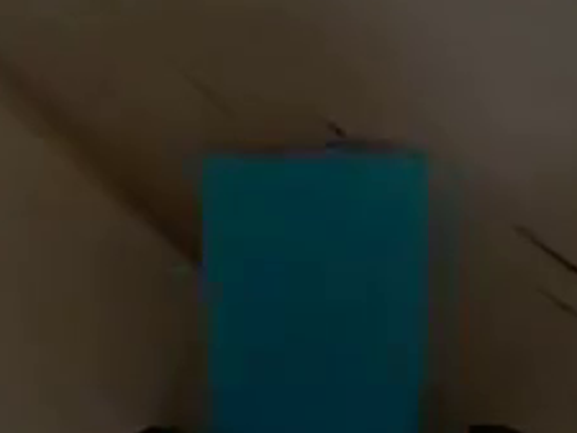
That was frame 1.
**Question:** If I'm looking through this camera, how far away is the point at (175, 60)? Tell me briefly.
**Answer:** 100 mm, roughly.

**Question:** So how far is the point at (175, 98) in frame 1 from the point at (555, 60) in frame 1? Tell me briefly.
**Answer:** ~45 mm

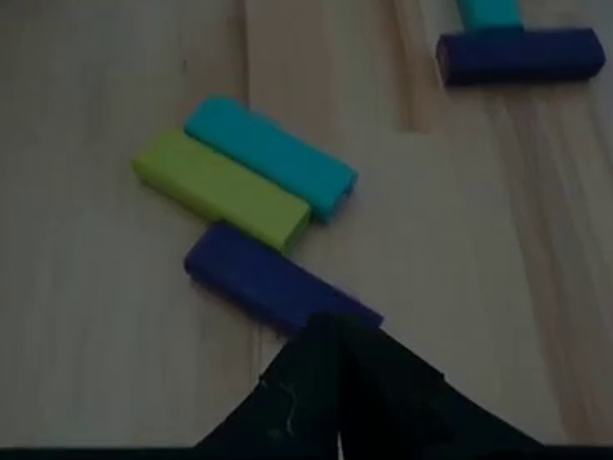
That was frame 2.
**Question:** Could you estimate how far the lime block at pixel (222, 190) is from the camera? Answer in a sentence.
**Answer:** It's roughly 222 mm from the lens.

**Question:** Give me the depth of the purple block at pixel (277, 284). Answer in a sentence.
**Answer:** The depth is 205 mm.

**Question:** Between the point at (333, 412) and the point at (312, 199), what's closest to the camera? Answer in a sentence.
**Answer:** It looks like the point at (333, 412) is nearer.

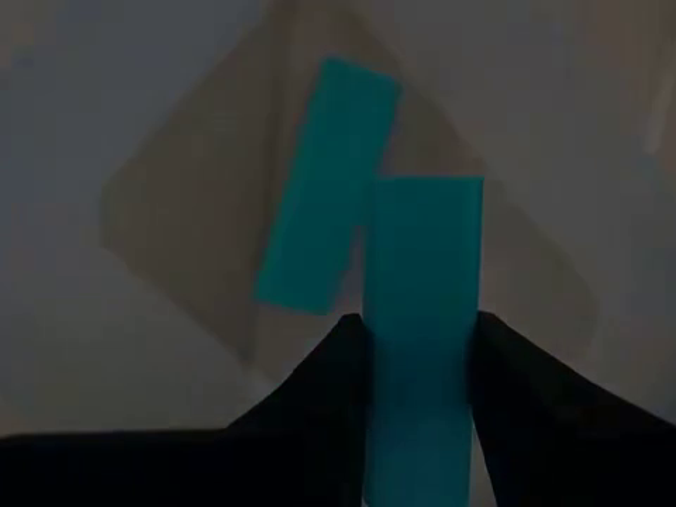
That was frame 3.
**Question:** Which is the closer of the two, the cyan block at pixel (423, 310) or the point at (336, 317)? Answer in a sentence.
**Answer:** I'd say the cyan block at pixel (423, 310).

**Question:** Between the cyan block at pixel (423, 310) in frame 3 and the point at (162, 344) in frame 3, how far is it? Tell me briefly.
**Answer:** Just about 105 mm.

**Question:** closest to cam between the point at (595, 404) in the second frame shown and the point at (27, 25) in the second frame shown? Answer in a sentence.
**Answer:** The nearer one is the point at (595, 404) in the second frame shown.

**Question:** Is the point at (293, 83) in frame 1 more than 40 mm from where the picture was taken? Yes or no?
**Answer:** yes

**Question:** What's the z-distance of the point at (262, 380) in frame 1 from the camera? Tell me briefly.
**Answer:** Close to 93 mm.

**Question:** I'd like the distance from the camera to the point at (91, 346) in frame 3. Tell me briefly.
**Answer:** 156 mm or so.

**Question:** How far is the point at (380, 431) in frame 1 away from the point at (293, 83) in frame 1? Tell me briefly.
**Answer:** Approximately 42 mm.

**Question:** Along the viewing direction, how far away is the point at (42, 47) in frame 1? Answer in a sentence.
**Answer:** Its depth is about 99 mm.

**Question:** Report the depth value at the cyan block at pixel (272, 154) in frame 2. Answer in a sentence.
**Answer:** That's 231 mm.

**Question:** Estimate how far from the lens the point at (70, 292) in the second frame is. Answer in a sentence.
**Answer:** I'd say 214 mm.

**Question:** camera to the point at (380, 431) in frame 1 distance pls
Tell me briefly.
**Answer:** Estimated at 94 mm.

